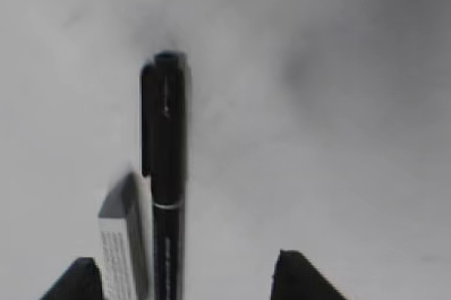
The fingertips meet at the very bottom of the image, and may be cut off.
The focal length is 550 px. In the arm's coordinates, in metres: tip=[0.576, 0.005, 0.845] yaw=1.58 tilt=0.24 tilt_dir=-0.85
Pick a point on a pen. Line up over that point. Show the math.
Pen: pixel (162, 77)
Going straight down, the gripper lands at: (224, 142)
Error right in the picture: about -0.019 m
Error up in the picture: about 0.022 m
Picture right, in the arm's axes = (cos(yaw), sin(yaw)) = (cos(1.58), sin(1.58)) = (-0.009, 1.000)
Picture up, in the arm's axes = (-sin(yaw), cos(yaw)) = (-1.000, -0.009)
Move = error right * picture right + error up * picture up = -0.019 * (-0.009, 1.000) + 0.022 * (-1.000, -0.009) = (-0.022, -0.019) m
Target = tip + move = (0.576, 0.005) + (-0.022, -0.019) = (0.554, -0.014) m
Distance to move = sqrt((-0.022)^2 + (-0.019)^2) = 0.029 m
Lined up to begin with (within 0.02 m)? 0.029 >= 0.02, so no
